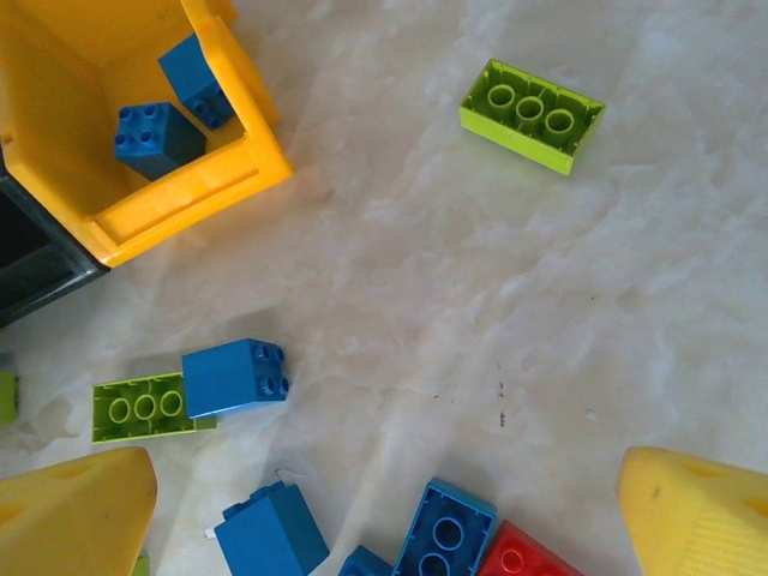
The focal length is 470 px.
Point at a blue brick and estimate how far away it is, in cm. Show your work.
Pixel: (156, 141)
Endpoints: (130, 166), (179, 113)
Size in the image = √((179 − 130)² + (166 − 113)²) = 72 px
Actual size ≈ 4.2 cm
Distance from the camera = focal length × actual size / size in the image = 470 × 4.2 / 72 = 27.4 cm
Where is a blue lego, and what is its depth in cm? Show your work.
Pixel: (451, 527)
Endpoints: (412, 525), (483, 554)
Size in the image = √((483 − 412)² + (554 − 525)²) = 77 px
Actual size ≈ 3.2 cm
Distance from the camera = focal length × actual size / size in the image = 470 × 3.2 / 77 = 19.5 cm
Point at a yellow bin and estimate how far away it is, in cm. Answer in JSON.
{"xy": [78, 59], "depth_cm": 31.1}
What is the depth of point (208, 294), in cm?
27.8
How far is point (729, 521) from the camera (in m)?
0.065
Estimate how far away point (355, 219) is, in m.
0.266
